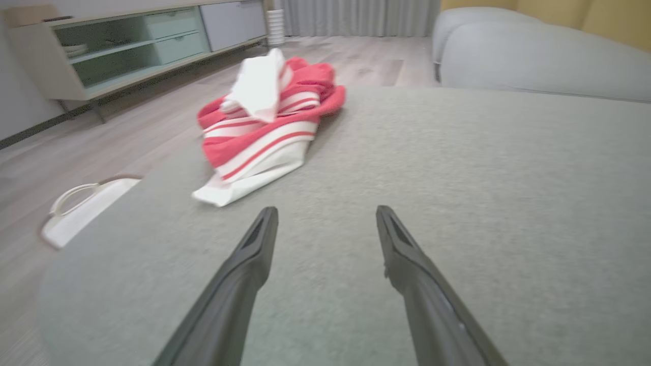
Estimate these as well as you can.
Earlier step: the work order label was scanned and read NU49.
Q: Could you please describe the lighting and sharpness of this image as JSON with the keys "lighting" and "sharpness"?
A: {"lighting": "bright and even", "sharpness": "slightly soft and hazy"}
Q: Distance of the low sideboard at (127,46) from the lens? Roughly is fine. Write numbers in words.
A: One hundred forty-one centimetres.
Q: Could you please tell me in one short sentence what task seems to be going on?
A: The gripper may be about to handle some crumpled fabric, though it isn't holding anything yet.
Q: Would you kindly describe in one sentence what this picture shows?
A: Two dark gripper fingers reach over a grey-green surface with a crumpled red and white cloth item on it, in a room with a low cabinet, a curtain and pale rounded seating behind.
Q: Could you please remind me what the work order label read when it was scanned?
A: It read NU49.
